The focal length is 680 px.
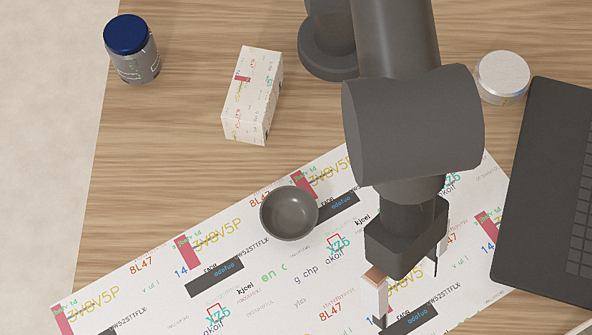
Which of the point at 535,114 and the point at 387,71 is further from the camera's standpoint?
the point at 535,114

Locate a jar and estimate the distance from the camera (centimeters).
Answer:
(132,49), 99.7 centimeters

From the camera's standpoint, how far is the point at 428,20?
23.97 inches

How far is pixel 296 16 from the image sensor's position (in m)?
1.133

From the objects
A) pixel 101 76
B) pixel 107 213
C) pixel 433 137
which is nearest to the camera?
pixel 433 137

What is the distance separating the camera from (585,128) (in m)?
1.024

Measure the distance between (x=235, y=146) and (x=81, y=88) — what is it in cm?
93.7

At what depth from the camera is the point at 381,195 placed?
0.653m

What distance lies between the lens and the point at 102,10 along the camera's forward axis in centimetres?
192.6

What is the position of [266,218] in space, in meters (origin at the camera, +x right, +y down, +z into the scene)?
(-0.042, 0.072, 0.973)

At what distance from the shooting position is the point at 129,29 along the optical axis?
3.310 ft

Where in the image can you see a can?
(502, 77)

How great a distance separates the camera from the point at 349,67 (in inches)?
41.31

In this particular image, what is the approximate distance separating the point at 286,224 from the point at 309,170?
0.093 meters

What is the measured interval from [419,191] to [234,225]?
1.357ft

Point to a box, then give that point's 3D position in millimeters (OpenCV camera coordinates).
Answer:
[252,95], at (-63, -105, 991)

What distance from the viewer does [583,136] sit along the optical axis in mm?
1019

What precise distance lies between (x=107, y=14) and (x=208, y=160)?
1.062m

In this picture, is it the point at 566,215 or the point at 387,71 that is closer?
the point at 387,71

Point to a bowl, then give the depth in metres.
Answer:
(289,213), 0.986 metres

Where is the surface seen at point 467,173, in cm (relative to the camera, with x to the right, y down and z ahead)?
(25.3, 0.8, 101.1)
